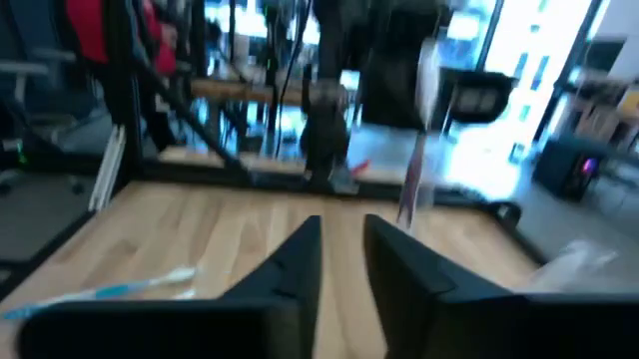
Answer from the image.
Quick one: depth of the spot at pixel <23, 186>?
approx. 2.00 m
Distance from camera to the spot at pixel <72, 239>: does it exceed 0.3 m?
yes
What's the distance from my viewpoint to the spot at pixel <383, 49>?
approx. 0.25 m
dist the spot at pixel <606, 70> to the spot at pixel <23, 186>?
approx. 4.97 m
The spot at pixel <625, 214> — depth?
approx. 2.63 m
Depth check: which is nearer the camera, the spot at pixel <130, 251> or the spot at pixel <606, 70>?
the spot at pixel <130, 251>
